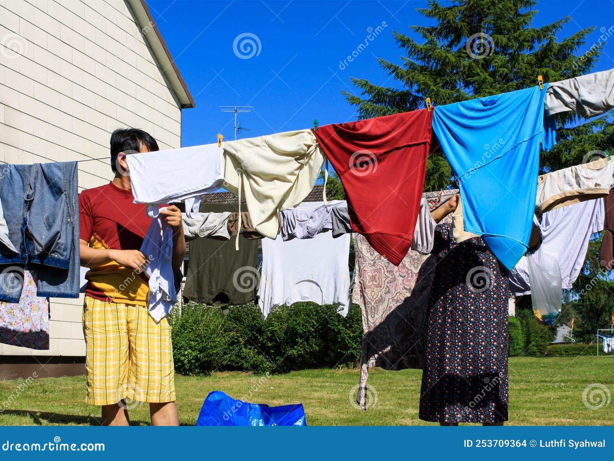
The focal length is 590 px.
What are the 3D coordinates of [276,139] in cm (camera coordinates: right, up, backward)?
(-21, 63, -408)

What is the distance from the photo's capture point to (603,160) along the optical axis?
482cm

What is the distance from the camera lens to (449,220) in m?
5.83

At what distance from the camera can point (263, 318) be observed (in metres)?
7.91

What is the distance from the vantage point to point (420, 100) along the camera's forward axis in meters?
20.9

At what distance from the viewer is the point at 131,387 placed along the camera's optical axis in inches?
135

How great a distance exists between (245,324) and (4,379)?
556cm

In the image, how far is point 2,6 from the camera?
8.61 metres

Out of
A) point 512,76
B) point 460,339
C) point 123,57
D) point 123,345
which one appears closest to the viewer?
point 123,345

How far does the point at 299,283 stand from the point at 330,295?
450 mm

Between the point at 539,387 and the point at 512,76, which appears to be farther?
the point at 512,76

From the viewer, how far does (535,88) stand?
3758 mm

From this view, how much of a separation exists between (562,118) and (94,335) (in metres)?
18.3

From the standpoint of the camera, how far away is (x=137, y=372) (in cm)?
340

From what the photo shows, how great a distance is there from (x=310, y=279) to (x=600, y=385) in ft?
17.1

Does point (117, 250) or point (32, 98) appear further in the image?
point (32, 98)

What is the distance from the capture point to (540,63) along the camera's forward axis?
20475 millimetres

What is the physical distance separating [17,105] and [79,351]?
421 cm

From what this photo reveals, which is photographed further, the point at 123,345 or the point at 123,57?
the point at 123,57

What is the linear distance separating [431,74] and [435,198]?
16.2 metres

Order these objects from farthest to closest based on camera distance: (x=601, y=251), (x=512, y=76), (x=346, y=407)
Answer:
(x=512, y=76)
(x=346, y=407)
(x=601, y=251)

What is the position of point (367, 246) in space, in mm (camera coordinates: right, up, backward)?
(671, -181, -6498)

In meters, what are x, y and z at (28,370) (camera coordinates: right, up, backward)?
(-4.37, -2.20, -9.18)
